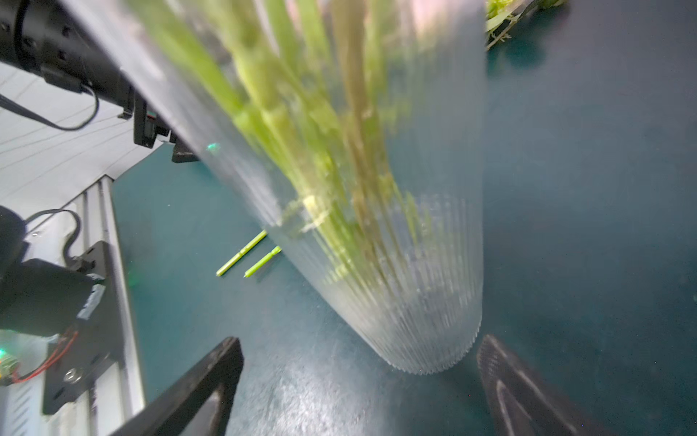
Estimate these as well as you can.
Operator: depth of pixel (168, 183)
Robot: 40.5 cm
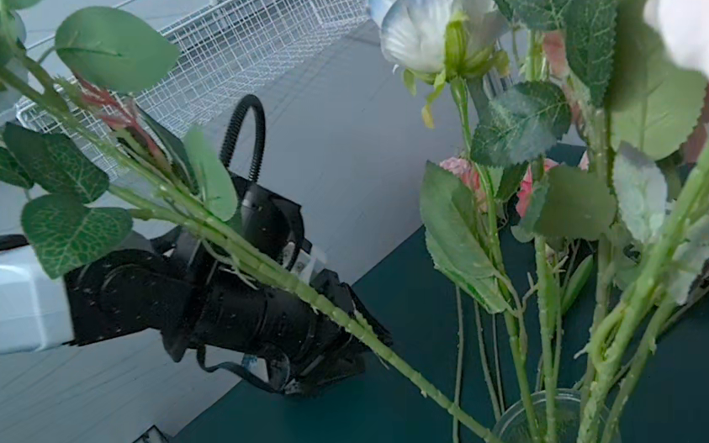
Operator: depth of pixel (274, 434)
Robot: 68.2 cm
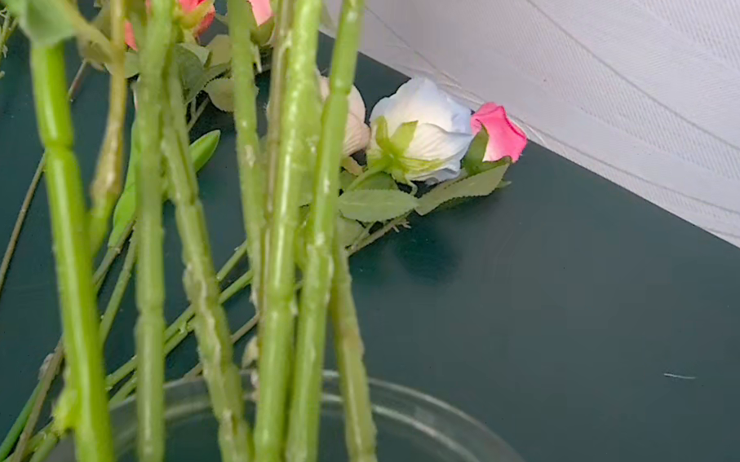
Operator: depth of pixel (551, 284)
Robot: 42.0 cm
